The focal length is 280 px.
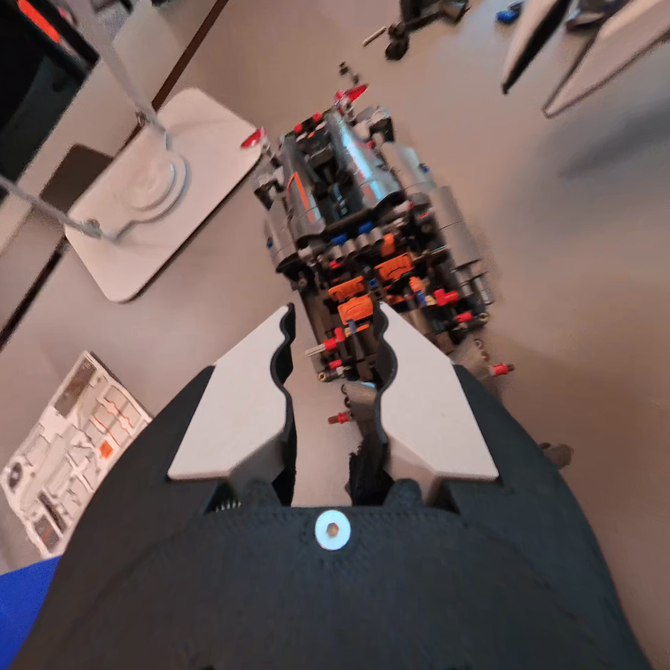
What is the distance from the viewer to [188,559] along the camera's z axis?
4.6 cm

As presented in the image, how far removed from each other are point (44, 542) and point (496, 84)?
21.03 inches

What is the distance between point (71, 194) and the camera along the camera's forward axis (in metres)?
0.347

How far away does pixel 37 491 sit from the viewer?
0.839ft

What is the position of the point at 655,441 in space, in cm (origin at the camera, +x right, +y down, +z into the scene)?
(17.2, 5.7, 15.1)

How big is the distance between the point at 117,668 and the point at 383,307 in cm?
11.7

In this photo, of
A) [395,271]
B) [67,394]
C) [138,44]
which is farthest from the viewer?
[138,44]

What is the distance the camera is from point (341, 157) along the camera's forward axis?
179 mm

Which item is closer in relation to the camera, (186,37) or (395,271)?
(395,271)

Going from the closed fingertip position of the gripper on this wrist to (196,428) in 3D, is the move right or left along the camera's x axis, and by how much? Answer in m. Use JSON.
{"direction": "left", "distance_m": 0.035}

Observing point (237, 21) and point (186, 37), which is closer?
point (237, 21)

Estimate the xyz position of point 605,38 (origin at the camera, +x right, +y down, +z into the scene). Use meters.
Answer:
(0.102, -0.112, 0.106)

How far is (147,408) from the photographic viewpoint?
0.245 meters

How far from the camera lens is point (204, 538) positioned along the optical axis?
4.8 cm

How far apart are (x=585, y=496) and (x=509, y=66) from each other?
22.0 centimetres

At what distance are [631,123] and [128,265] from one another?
42.6 cm

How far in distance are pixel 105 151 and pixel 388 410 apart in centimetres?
47.3

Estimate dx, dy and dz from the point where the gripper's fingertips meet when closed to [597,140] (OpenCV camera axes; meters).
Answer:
(0.180, -0.118, 0.041)

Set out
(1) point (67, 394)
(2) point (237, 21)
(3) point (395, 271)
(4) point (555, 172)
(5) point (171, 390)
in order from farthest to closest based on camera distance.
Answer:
(2) point (237, 21) → (1) point (67, 394) → (5) point (171, 390) → (4) point (555, 172) → (3) point (395, 271)

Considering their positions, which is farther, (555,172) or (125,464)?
(555,172)

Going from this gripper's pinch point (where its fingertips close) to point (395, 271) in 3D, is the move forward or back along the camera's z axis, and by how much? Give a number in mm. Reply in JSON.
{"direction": "forward", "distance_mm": 23}

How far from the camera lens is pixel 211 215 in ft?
0.906

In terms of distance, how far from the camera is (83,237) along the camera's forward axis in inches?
12.38

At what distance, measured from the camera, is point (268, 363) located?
0.304ft

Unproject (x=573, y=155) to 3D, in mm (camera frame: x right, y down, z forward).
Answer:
(165, -124, 195)

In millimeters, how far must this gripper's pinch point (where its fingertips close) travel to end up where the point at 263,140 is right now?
194

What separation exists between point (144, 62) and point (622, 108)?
51.9cm
